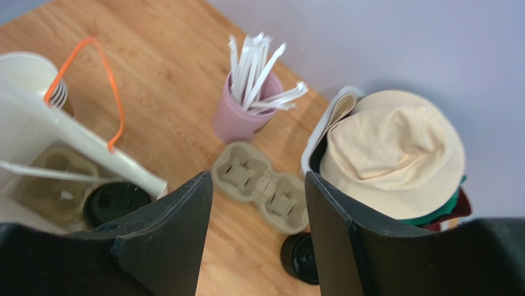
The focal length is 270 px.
Question: In standard image pixel coordinates, would the check x(the pink cup at pixel (240, 117)) > x(the hat at pixel (388, 148)) pass?
Answer: No.

Question: On a slide of this picture viewed from its printed side, which way from the hat at pixel (388, 148) is the pink cup at pixel (240, 117), left or right?
Answer: Left.

